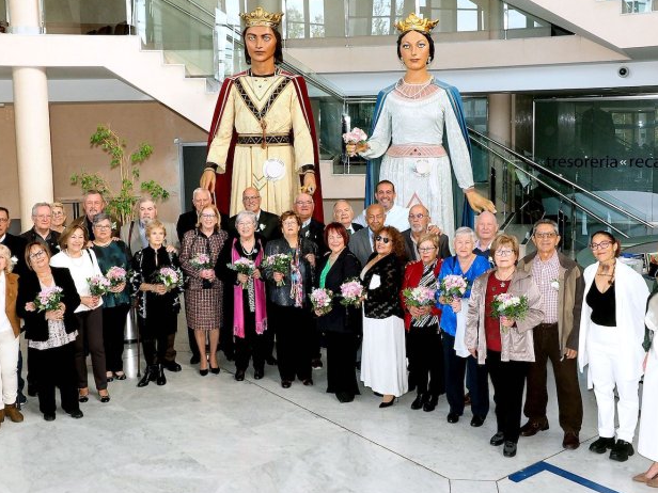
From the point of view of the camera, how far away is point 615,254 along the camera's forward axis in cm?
523

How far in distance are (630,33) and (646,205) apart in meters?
6.53

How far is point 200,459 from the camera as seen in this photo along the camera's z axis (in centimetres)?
525

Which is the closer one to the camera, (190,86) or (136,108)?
(190,86)

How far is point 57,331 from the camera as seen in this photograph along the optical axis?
19.1 feet

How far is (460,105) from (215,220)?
8.31ft

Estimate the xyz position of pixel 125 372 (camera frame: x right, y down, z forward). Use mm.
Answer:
(-1866, 1161, 7230)

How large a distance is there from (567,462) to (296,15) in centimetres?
908

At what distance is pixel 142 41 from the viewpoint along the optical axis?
32.4ft

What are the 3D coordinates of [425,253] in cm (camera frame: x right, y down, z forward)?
(71, 5, 593)

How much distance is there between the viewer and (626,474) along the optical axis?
5067mm

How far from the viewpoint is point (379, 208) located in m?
6.59

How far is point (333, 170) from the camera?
9864mm

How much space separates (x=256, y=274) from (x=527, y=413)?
7.79 feet

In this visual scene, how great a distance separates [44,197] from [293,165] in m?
3.74

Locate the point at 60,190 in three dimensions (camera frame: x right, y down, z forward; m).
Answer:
(-4.80, -1.00, 14.03)

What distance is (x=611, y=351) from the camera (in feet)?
17.0

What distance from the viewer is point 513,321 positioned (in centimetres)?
508

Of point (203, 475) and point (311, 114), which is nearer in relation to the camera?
point (203, 475)

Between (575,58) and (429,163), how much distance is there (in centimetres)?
533

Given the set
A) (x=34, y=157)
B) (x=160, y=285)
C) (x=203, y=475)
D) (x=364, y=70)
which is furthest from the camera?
(x=364, y=70)

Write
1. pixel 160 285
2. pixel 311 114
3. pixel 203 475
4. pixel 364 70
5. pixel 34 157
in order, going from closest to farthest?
pixel 203 475, pixel 160 285, pixel 311 114, pixel 34 157, pixel 364 70
